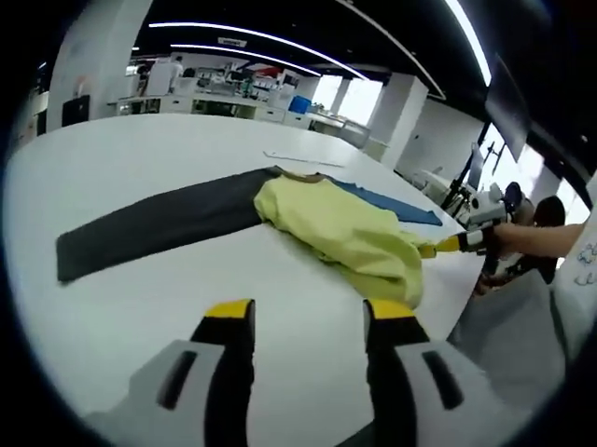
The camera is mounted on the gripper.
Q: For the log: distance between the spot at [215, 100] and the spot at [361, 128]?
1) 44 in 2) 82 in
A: 2) 82 in
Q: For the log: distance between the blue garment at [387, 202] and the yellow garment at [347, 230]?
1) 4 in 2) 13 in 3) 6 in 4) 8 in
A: 2) 13 in
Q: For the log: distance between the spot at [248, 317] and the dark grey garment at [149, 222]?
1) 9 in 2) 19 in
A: 1) 9 in
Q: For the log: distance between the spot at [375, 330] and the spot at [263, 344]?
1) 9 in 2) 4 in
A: 2) 4 in
